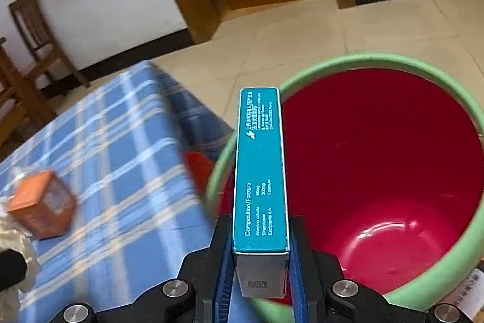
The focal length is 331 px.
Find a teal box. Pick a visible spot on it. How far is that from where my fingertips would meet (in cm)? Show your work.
Where the fingertips would meet: at (266, 230), depth: about 12.9 cm
Teal box: at (259, 169), depth: about 12.5 cm
Forward = object depth - fingertip depth = 12.5 - 12.9 = -0.4 cm
Right of the fingertips: about -0.3 cm
Down from the fingertips: about -2.5 cm
Total distance = sqrt(forward^2 + right^2 + down^2) = sqrt((-0.4)^2 + (-0.3)^2 + (-2.5)^2) = 2.5 cm
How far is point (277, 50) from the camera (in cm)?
156.0
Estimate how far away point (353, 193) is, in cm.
41.5
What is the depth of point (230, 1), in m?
2.15
